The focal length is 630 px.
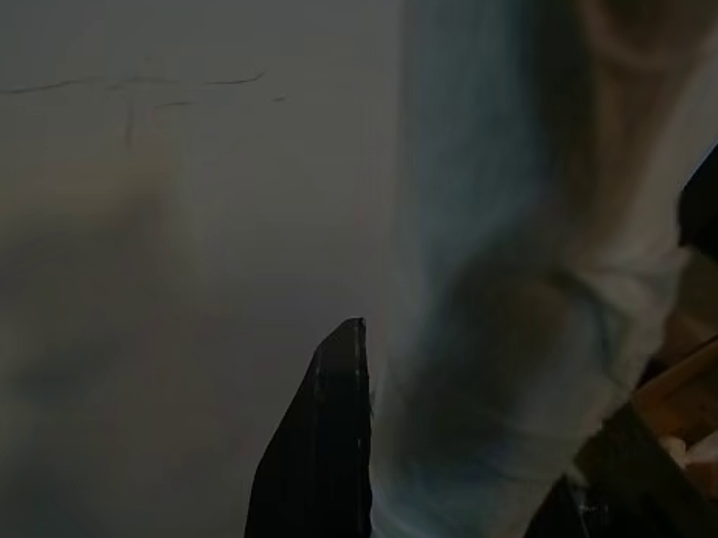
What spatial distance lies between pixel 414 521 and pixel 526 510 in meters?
0.011

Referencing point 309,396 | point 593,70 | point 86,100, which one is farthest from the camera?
point 86,100

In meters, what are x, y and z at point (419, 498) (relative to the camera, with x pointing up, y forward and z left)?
(-0.022, 0.061, -0.006)

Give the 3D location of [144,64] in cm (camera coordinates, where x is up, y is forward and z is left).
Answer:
(7.3, 22.5, 7.6)

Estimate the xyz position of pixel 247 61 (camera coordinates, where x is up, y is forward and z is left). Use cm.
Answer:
(7.8, 23.8, 4.2)

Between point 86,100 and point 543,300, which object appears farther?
point 86,100

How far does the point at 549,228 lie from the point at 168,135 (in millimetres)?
226

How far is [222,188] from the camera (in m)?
0.282

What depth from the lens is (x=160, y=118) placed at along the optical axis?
24.5 cm

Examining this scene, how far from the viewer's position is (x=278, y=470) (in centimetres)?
7.3

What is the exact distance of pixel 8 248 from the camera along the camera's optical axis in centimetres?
26.4

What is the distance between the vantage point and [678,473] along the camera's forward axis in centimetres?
79.0

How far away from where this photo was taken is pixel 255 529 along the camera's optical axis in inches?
2.67

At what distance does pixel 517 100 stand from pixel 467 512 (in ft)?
0.125

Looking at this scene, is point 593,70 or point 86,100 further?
point 86,100

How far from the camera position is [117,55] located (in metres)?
0.219

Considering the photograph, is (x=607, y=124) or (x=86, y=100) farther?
(x=86, y=100)

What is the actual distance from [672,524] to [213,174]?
777 mm

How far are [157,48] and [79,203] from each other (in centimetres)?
7.8

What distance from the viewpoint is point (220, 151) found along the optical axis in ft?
0.874

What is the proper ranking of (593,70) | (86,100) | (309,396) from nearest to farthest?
(593,70)
(309,396)
(86,100)

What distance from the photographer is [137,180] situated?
10.36 inches

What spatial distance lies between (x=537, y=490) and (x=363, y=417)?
0.081 feet
